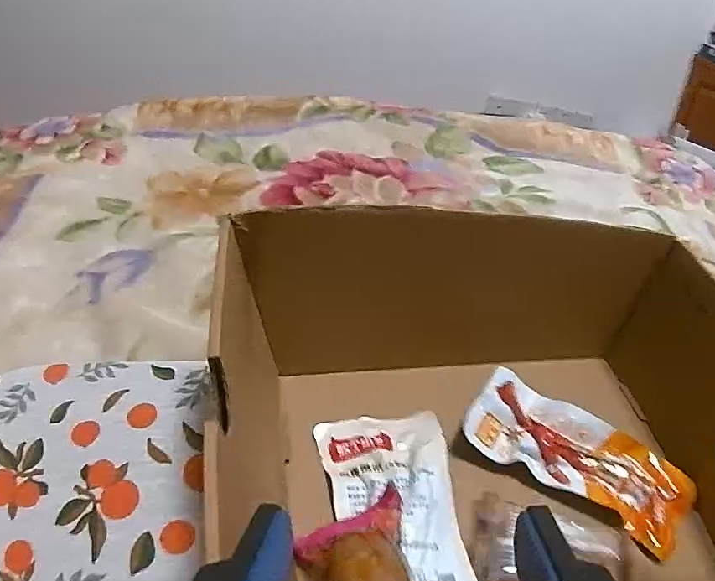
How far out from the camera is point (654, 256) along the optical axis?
330mm

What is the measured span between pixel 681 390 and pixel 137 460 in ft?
1.199

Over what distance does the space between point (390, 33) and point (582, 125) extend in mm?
771

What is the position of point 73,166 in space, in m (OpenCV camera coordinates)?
(-0.386, -0.184, 0.616)

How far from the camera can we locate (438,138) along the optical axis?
78.2 cm

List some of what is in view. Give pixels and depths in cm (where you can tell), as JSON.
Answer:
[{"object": "clear grain packet", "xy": [494, 542]}, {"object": "open cardboard box", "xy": [453, 298], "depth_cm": 32.8}, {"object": "orange-print cloth", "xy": [57, 482], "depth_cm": 26.2}, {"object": "orange packet", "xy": [586, 458], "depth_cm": 29.0}, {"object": "floral bedspread", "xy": [158, 206], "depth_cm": 58.0}, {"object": "white packet", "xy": [385, 465], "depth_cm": 28.4}]

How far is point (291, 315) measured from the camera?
0.314 m

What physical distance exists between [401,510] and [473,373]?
0.455ft

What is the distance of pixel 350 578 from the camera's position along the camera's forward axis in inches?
7.73

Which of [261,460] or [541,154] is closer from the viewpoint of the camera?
[261,460]

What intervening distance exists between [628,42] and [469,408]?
69.26 inches

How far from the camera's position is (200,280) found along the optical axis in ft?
1.530

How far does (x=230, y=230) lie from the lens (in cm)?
26.1

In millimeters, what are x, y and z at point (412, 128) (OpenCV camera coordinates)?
(82, -259, 790)

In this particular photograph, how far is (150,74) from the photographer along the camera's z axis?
1.424 metres

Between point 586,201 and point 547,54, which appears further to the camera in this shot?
point 547,54

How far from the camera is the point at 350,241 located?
11.48 inches

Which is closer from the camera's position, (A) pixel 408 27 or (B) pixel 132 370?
(B) pixel 132 370
